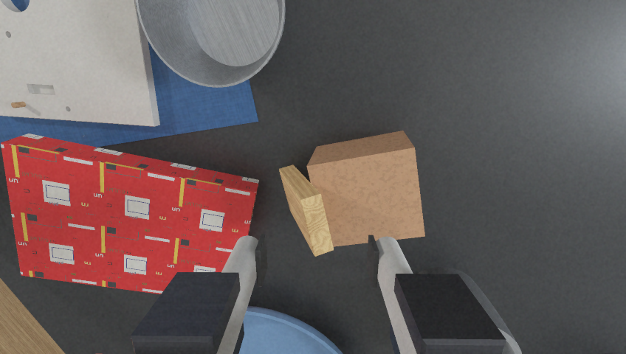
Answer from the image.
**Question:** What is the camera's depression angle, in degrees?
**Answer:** 68°

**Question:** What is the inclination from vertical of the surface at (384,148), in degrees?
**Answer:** 0°

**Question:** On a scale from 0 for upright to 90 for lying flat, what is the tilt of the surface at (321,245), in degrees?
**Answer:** 66°

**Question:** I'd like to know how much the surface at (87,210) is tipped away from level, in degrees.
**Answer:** 12°

